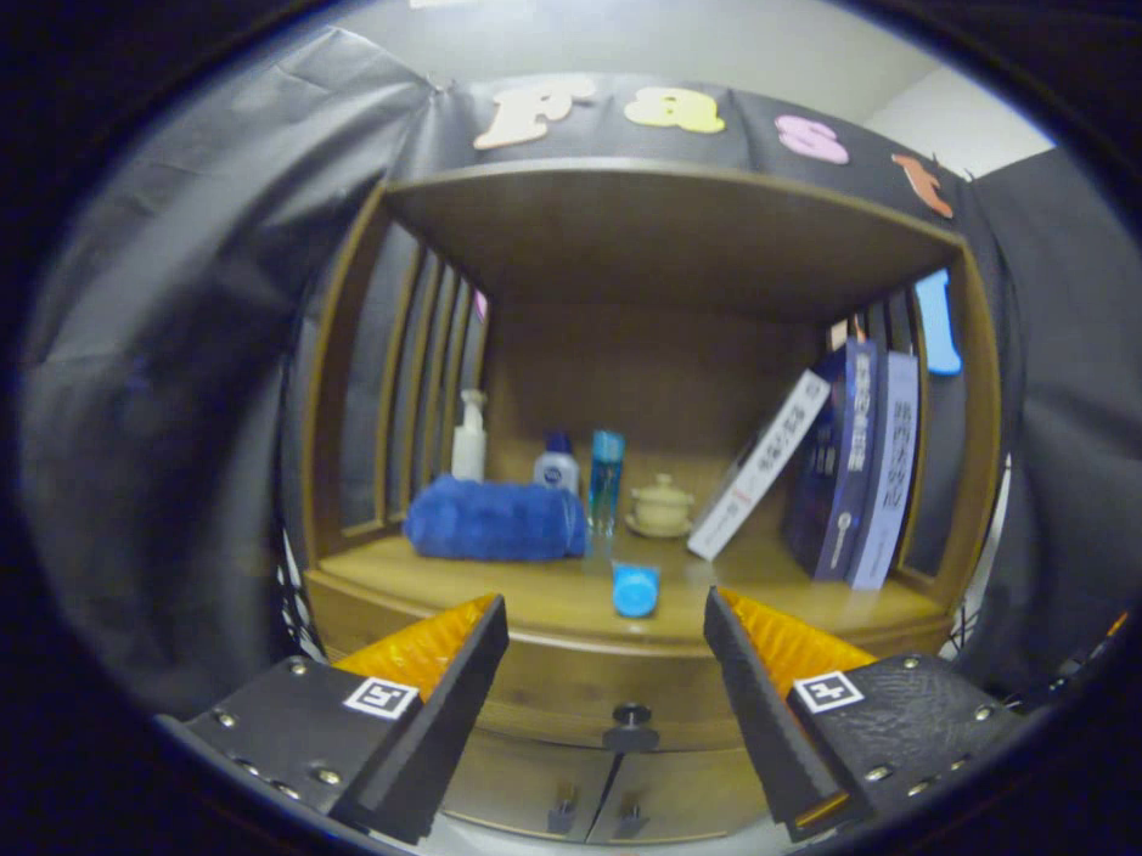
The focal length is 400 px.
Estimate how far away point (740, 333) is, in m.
0.56
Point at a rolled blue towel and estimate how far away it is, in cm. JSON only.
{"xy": [495, 519], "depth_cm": 33.9}
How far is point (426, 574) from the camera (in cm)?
28.5
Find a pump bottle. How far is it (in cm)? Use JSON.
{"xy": [470, 438], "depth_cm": 48.5}
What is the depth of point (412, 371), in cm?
38.8
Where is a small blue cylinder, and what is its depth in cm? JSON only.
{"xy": [635, 590], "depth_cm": 25.3}
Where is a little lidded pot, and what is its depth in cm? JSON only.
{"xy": [660, 505], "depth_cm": 45.8}
